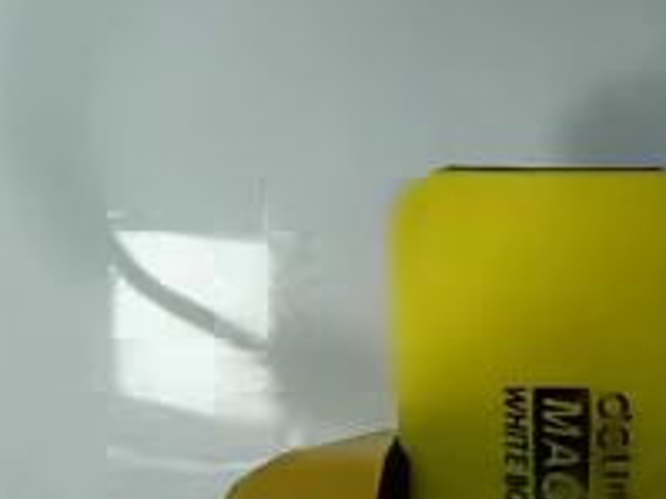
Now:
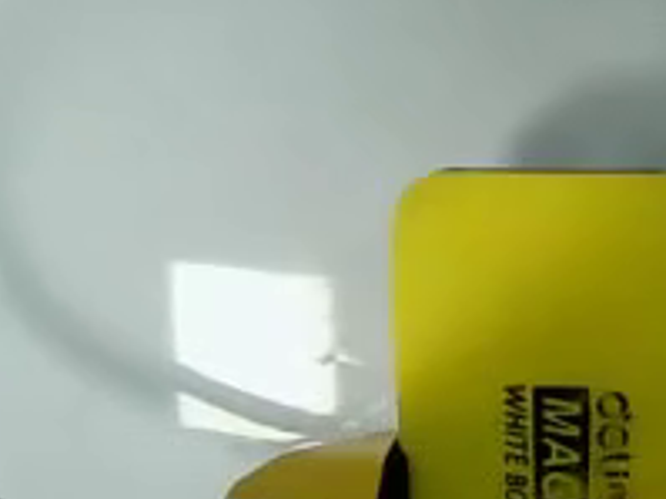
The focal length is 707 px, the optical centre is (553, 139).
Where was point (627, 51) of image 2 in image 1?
out of view
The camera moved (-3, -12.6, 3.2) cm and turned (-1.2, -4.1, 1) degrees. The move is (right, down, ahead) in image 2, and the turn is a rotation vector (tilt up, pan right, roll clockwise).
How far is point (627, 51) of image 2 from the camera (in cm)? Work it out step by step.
Same point in image 1: out of view, so can't triangulate
Depth ≈ 15.3 cm
